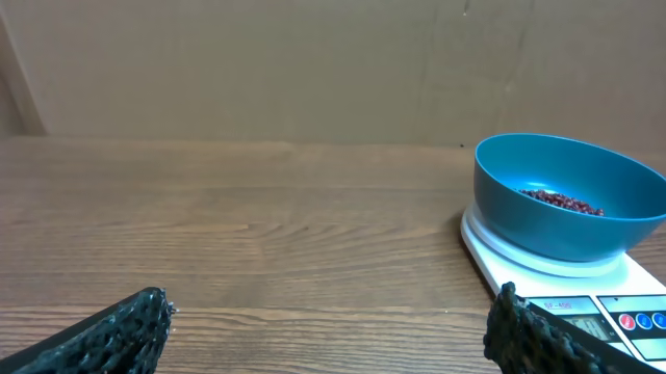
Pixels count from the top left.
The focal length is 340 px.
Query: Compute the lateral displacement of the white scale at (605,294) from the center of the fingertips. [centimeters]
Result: 24.0 centimetres right.
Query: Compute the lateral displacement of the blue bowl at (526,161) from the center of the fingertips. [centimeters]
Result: 22.9 centimetres right.
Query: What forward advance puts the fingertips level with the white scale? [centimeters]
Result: ~15.3 centimetres.
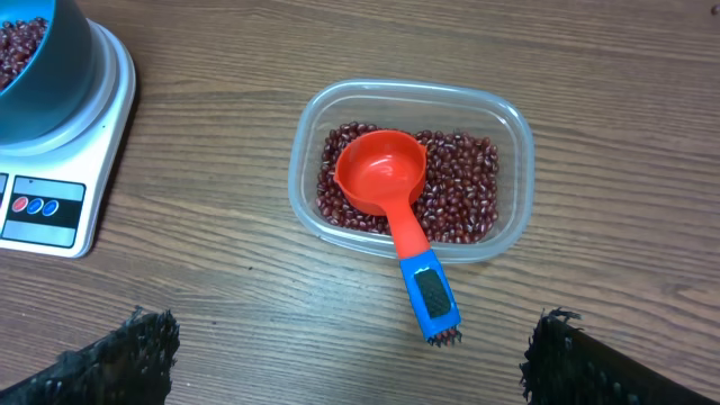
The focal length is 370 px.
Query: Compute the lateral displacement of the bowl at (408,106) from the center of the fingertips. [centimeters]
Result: 3.7 centimetres right.
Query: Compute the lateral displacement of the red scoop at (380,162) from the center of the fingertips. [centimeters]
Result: 1.7 centimetres right.
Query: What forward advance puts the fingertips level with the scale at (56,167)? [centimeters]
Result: ~22.4 centimetres.
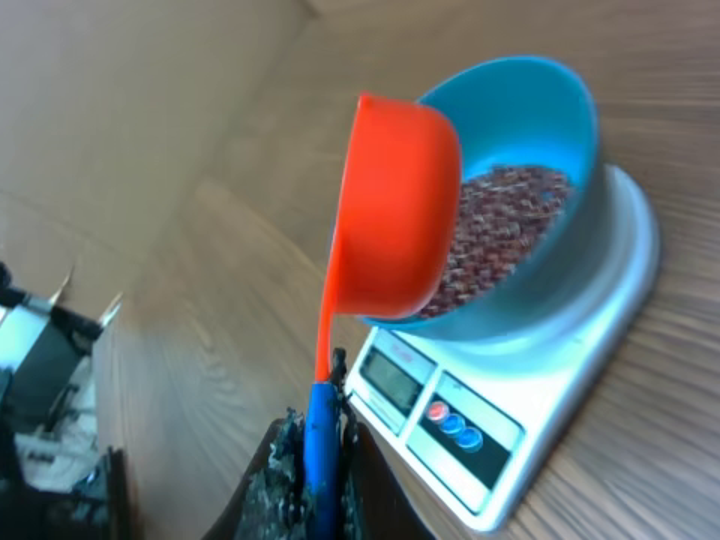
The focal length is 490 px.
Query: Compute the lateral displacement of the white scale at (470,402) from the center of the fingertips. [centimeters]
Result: 7.8 centimetres right.
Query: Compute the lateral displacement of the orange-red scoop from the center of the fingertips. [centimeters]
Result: 1.9 centimetres right.
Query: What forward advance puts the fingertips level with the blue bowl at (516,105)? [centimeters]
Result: ~23.3 centimetres.
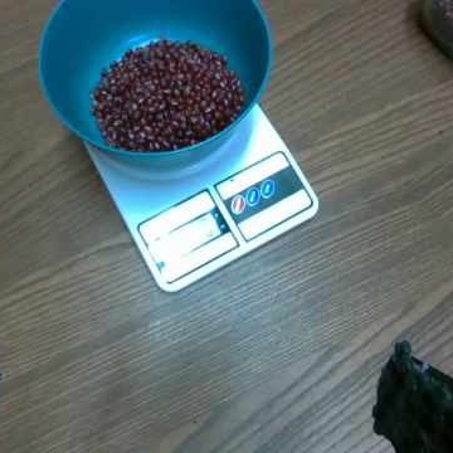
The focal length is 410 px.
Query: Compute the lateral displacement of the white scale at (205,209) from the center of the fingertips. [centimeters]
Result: 1.2 centimetres right.
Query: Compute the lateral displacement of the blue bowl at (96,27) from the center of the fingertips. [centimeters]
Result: 7.8 centimetres left.
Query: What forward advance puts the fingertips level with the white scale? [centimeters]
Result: ~24.5 centimetres.
